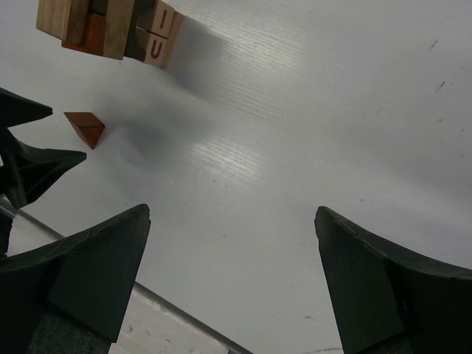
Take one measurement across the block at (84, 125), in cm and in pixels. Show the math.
Real span ≈ 3.2 cm
Opposite edges: (76, 133), (94, 116)
Span in the image = √((94 − 76)² + (133 − 116)²) = 25 px
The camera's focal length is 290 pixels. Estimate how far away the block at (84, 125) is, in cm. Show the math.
Depth = focal length × real span ÷ span in the image = 290 × 3.2 ÷ 25 = 37.1 cm
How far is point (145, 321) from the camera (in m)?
0.423
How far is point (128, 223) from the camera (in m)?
0.124
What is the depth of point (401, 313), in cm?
6.8
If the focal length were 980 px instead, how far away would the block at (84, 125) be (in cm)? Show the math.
Depth = focal length × real span ÷ span in the image = 980 × 3.2 ÷ 25 = 125.4 cm
